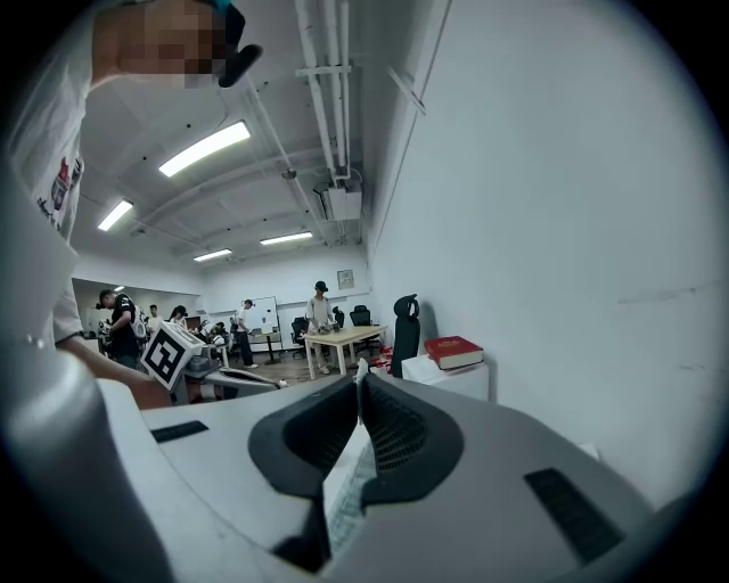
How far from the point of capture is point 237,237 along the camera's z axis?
4.117 m

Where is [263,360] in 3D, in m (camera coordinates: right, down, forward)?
(-2.551, 1.871, 3.995)

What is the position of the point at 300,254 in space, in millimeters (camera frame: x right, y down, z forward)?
(-1884, -1080, 5127)

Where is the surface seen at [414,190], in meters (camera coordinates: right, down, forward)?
(0.369, -0.685, 1.074)

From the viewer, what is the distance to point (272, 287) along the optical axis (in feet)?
16.285

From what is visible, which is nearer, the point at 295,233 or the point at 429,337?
the point at 429,337

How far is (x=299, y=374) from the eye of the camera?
303.3 cm

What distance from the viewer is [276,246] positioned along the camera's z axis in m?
4.858

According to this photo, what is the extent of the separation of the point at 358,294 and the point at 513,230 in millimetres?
4780

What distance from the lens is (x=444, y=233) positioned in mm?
805

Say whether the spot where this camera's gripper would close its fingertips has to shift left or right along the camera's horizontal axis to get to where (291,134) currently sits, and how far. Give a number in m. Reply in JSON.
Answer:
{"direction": "left", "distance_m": 1.009}

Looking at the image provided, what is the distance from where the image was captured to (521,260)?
390 mm

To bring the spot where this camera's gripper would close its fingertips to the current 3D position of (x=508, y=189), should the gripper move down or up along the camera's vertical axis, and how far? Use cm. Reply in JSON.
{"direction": "up", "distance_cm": 34.8}

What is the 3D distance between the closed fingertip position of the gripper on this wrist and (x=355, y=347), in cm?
428.6

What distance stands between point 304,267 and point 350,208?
2725mm

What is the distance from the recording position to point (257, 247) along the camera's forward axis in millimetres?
4729

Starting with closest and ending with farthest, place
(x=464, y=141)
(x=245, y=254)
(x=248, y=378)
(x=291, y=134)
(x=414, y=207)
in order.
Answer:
(x=248, y=378) → (x=464, y=141) → (x=414, y=207) → (x=291, y=134) → (x=245, y=254)

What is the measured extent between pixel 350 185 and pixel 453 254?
2.348 m

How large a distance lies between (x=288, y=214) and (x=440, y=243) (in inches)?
153.82

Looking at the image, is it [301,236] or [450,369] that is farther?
[301,236]

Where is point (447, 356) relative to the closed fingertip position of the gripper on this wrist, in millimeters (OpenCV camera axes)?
(312, 187, 444)

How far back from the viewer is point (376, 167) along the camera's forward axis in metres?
2.019

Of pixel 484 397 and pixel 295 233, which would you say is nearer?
pixel 484 397

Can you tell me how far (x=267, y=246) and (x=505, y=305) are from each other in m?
5.624

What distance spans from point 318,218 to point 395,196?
2.734m

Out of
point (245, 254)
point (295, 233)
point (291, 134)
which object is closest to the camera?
point (291, 134)

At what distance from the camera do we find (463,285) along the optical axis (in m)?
0.715
